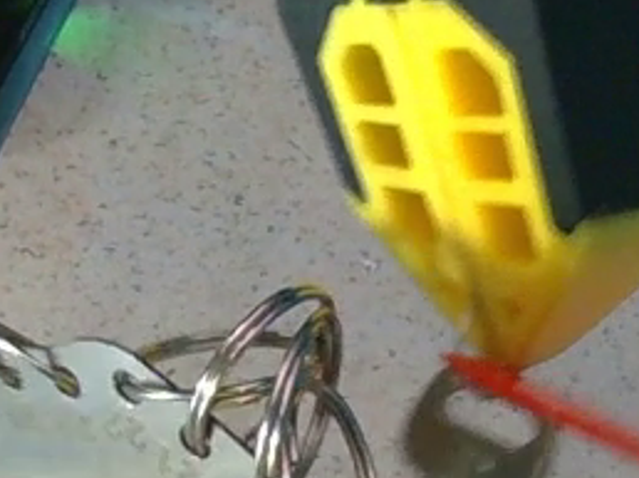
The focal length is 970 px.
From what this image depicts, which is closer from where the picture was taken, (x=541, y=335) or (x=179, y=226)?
(x=541, y=335)

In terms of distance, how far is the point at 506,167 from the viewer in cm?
13.6

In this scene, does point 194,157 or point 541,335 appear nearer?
point 541,335

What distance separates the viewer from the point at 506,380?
0.149 metres

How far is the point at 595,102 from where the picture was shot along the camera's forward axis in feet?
0.402

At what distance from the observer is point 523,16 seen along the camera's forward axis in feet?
0.377

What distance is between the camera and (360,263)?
37.4cm

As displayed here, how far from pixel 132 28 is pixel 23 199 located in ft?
0.374

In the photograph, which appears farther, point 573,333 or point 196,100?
point 196,100

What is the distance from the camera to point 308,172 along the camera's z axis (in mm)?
403

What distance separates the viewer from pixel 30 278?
1.109 feet

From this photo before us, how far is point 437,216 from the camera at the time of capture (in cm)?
14.7

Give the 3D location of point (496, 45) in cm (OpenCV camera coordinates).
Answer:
(2.2, -2.4, 12.1)

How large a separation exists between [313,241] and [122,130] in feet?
0.288

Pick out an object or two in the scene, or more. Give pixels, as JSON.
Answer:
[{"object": "silvery key", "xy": [471, 437]}]

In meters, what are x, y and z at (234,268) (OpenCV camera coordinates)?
(-0.030, 0.011, 0.359)

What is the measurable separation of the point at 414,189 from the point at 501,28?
37 mm

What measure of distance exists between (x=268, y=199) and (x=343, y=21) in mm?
247
